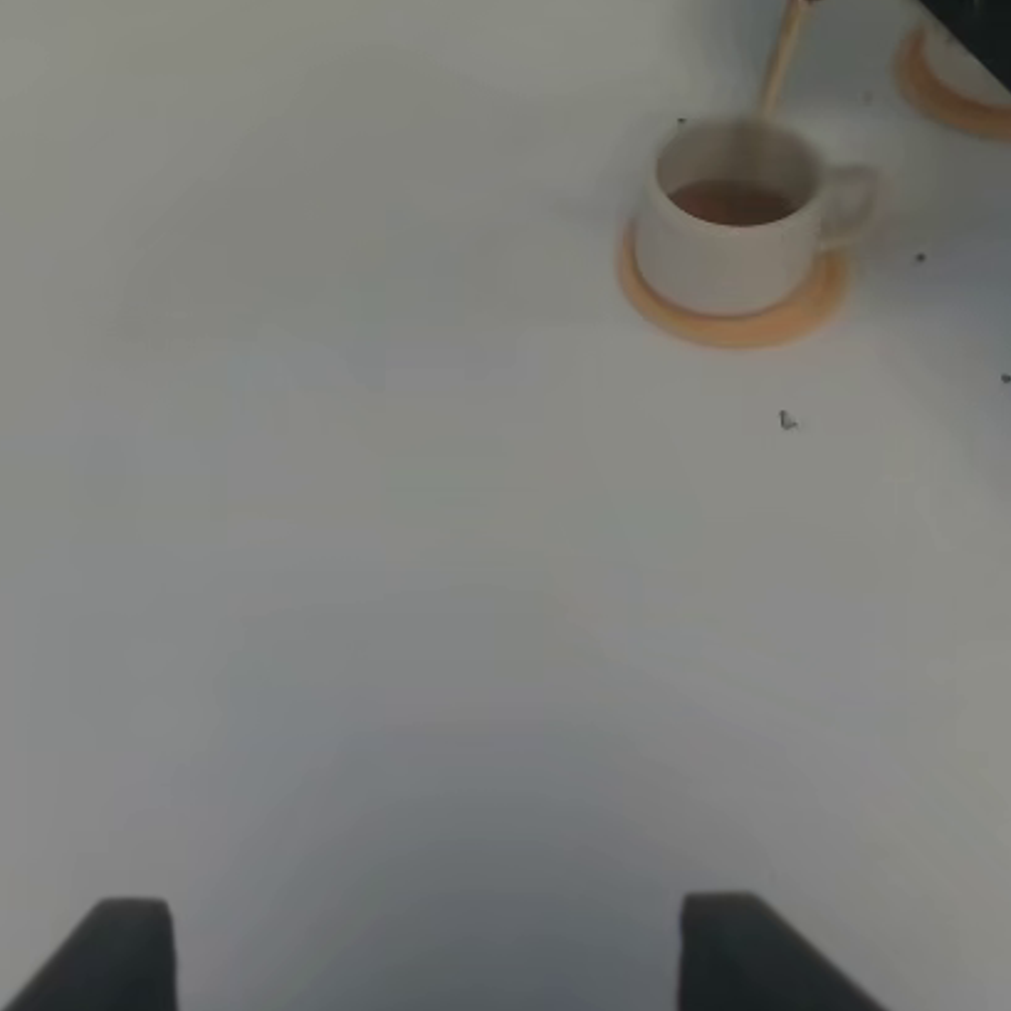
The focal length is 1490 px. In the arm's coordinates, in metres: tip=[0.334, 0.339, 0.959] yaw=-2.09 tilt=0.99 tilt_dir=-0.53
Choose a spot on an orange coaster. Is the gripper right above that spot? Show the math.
Orange coaster: at (725, 334)
Where the gripper would land: below the image
Gap right in the image ≈ 0.080 m
Gap up in the image ≈ 0.205 m
Image right, in the arm's axes = (cos(yaw), sin(yaw)) = (cos(-2.09), sin(-2.09)) = (-0.496, -0.868)
Image up, in the arm's axes = (-sin(yaw), cos(yaw)) = (0.868, -0.496)
Move = gap right · image right + gap up · image up = 0.080 · (-0.496, -0.868) + 0.205 · (0.868, -0.496) = (0.138, -0.171) m
New position = tip + move = (0.334, 0.339) + (0.138, -0.171) = (0.472, 0.168) m
Length of the move = √(0.138² + (-0.171)²) = 0.220 m
Lined up (within 0.02 m)? 0.220 ≥ 0.02, so no
